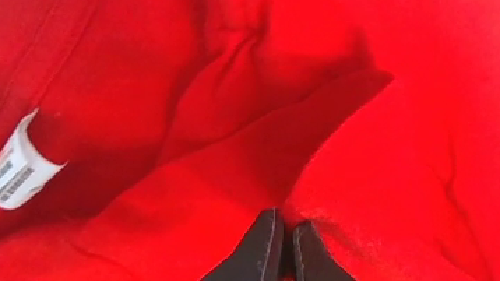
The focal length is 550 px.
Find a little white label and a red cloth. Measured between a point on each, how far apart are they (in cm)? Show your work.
Little white label: pixel (18, 172), depth ≈ 15.6 cm
Red cloth: pixel (249, 16), depth ≈ 16.4 cm
Gap in the image plane ≈ 8.0 cm
Depth gap = 16.4 - 15.6 = 0.8 cm
Straight-line distance = sqrt(gap in the image plane^2 + depth gap^2) = sqrt(8.0^2 + 0.8^2) = 8.0 cm
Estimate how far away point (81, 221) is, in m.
0.180
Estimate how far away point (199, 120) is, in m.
0.178
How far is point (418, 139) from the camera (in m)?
0.204
